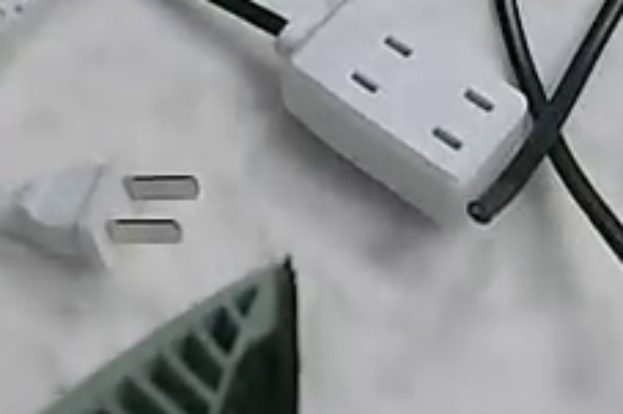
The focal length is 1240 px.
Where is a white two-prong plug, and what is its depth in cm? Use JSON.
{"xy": [78, 215], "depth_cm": 23.5}
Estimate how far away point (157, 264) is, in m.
0.239
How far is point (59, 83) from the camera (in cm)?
25.6
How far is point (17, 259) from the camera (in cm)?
24.1
